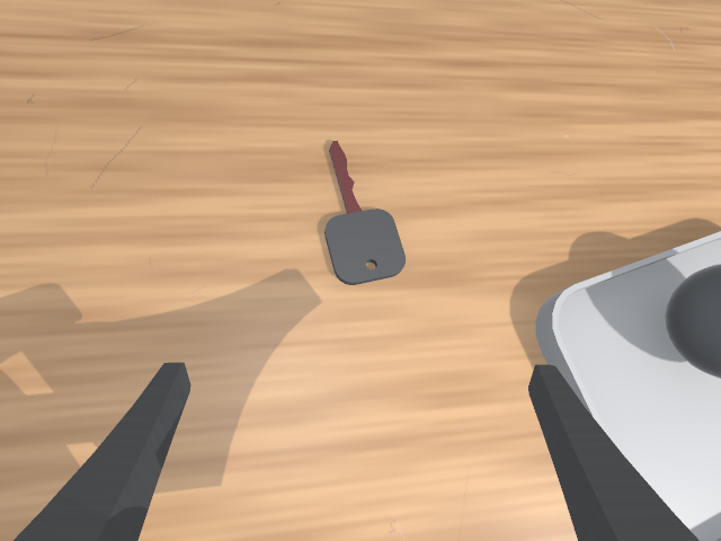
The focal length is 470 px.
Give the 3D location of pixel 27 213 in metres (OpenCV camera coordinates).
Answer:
(-0.110, -0.019, 0.157)

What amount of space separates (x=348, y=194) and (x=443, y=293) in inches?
1.98

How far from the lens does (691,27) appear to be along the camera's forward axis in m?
0.242

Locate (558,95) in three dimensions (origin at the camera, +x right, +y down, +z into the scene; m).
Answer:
(0.089, -0.079, 0.212)

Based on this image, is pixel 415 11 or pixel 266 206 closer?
pixel 266 206

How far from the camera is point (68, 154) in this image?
0.166 meters

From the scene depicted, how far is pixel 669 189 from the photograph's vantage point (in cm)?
20.5

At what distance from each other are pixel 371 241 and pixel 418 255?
0.019 meters

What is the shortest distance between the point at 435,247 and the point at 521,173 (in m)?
0.052

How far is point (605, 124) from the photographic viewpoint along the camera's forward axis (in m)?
0.211

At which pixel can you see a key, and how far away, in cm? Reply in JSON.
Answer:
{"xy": [361, 234], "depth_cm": 17.1}

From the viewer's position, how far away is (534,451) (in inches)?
6.22

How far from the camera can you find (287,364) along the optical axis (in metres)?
0.154

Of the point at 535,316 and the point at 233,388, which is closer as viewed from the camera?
the point at 233,388

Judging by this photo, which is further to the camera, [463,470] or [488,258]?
[488,258]

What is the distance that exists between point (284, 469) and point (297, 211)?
0.285ft

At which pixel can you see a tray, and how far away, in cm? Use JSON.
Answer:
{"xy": [644, 378], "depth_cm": 17.0}

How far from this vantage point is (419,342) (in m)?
0.164

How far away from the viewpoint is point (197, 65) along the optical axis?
0.187 meters
